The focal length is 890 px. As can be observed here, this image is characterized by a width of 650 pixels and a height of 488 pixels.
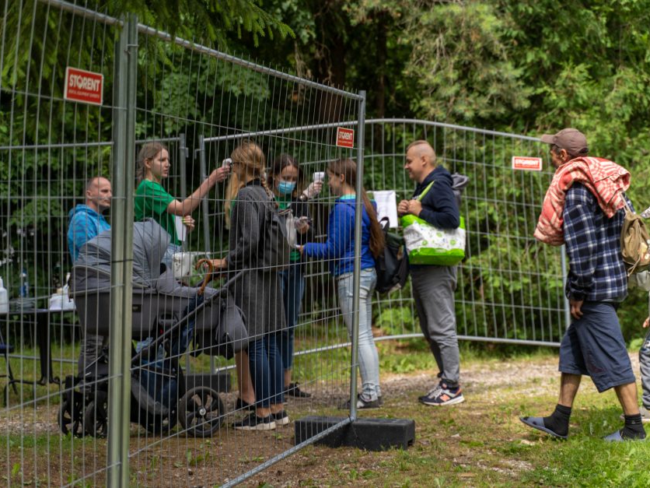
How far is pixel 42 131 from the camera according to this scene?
3.19 m

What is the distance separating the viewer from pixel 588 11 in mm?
10663

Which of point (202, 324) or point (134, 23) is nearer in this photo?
point (134, 23)

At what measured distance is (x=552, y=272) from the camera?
984cm

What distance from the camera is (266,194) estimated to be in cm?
476

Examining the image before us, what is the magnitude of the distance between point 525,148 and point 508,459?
16.3ft

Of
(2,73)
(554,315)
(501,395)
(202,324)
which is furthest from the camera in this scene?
(554,315)

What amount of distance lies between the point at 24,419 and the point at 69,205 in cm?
88

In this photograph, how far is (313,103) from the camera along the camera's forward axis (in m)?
5.29

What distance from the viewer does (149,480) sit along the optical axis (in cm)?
497

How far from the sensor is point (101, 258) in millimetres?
3897

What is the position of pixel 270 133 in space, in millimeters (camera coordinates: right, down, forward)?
(-282, -576, 4669)

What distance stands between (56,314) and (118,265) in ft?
3.45

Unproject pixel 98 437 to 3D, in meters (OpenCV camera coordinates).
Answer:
(-1.38, 1.18, 5.48)

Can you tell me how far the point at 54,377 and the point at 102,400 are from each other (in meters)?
0.51

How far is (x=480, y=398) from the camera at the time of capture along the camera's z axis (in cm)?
783

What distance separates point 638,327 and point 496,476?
19.8ft

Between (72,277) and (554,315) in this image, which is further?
(554,315)

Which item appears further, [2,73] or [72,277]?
[72,277]

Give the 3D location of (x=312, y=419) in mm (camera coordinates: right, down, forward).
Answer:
(-80, 1102, 5611)

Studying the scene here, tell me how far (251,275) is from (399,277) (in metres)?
2.66

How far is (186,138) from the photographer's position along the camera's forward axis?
400cm

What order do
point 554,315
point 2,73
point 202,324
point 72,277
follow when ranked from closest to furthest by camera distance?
point 2,73 < point 72,277 < point 202,324 < point 554,315
